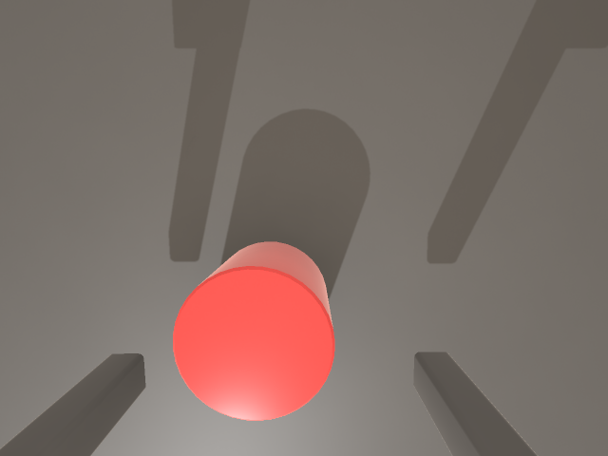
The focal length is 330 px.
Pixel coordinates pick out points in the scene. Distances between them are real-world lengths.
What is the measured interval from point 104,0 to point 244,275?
13.6 centimetres

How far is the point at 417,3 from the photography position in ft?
0.46

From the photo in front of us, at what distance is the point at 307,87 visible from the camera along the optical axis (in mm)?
144

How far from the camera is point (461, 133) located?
5.71 inches

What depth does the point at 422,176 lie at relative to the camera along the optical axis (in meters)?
0.15

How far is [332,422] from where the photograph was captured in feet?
0.53

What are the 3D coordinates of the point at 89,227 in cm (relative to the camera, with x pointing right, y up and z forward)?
(-10.0, 0.0, 15.3)

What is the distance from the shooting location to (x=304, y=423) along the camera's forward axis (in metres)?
0.16

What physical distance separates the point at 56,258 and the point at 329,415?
0.495 ft

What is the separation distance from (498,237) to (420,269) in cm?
3.8

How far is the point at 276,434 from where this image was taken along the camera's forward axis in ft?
0.54

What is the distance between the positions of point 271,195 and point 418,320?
0.299 ft

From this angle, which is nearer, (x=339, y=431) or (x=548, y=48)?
(x=548, y=48)

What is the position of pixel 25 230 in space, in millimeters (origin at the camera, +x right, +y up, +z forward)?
(-130, -1, 153)

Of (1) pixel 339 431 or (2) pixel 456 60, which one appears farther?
(1) pixel 339 431

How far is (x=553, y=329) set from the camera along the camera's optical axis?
155 millimetres
